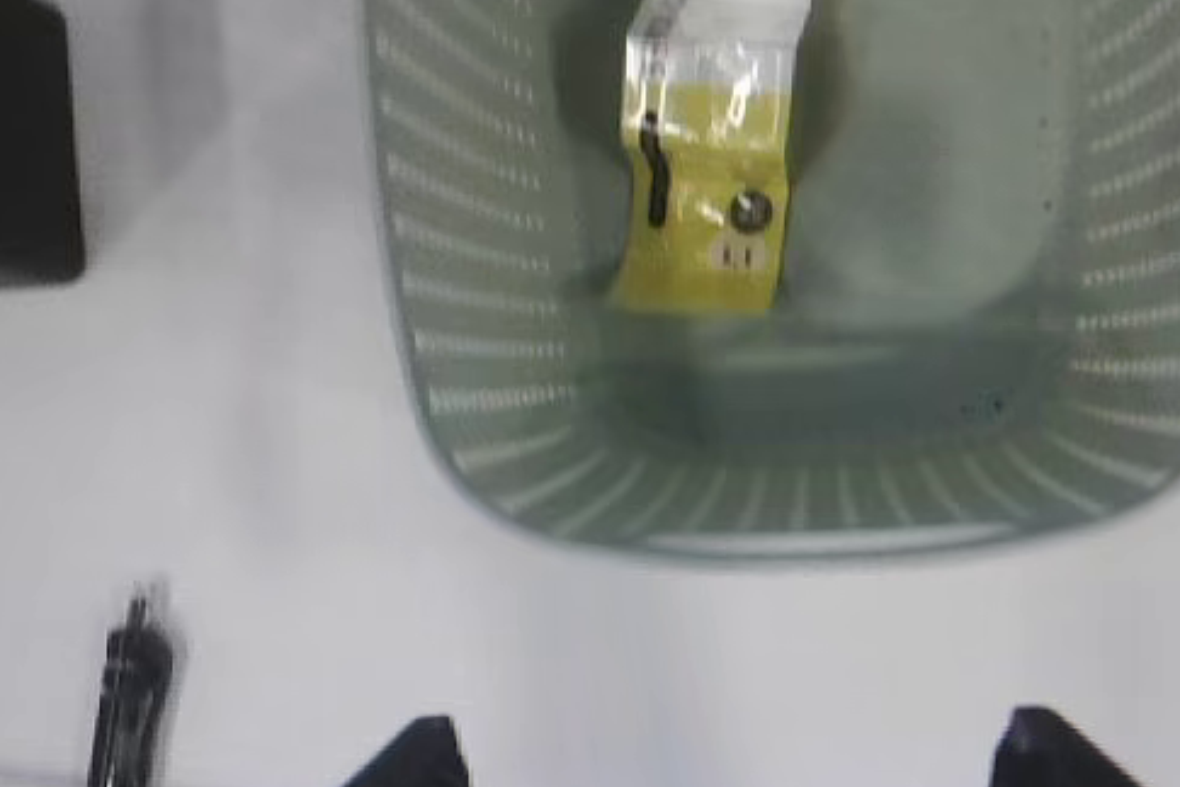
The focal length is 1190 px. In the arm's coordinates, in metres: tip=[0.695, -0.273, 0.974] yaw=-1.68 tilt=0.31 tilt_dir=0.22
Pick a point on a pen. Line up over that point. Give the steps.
Pen: at (139, 661)
Going straight down, the gripper lands at: (763, 559)
Gap right in the image ~ -0.162 m
Gap up in the image ~ -0.042 m
Image right, in the arm's axes = (cos(yaw), sin(yaw)) = (cos(-1.68), sin(-1.68)) = (-0.109, -0.994)
Image up, in the arm's axes = (-sin(yaw), cos(yaw)) = (0.994, -0.109)
Move = gap right * image right + gap up * image up = -0.162 * (-0.109, -0.994) + (-0.042) * (0.994, -0.109) = (-0.024, 0.166) m
Target = tip + move = (0.695, -0.273) + (-0.024, 0.166) = (0.671, -0.107) m
Distance to move = sqrt((-0.024)**2 + 0.166**2) = 0.168 m
Already lined up (within 0.02 m)? 0.168 >= 0.02, so no
